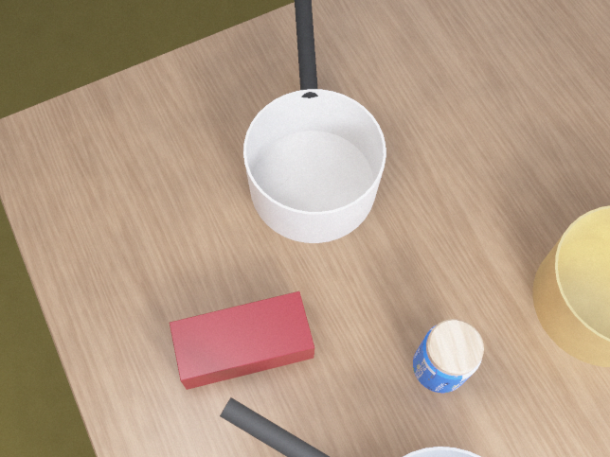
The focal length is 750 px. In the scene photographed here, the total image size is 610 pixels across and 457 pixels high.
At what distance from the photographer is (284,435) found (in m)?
0.751

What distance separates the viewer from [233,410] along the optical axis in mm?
749

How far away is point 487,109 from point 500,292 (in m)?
0.263

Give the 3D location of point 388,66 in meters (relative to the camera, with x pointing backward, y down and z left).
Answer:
(-1.060, -0.227, -0.117)

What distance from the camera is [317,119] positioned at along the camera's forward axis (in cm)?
98.9

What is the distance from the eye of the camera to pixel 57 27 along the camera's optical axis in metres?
2.168

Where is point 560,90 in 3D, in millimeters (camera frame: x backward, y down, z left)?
(-1048, -191, -352)

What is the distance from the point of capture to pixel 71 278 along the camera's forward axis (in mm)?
932

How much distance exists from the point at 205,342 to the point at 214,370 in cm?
3.3

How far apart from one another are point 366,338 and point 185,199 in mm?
294

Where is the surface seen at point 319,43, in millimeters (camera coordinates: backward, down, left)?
(-1075, -265, -21)

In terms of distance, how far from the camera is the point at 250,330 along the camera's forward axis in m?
0.855

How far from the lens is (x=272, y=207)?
889mm

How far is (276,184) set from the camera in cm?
98.1

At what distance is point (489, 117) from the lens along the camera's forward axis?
40.52 inches

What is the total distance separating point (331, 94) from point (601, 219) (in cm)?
35.6
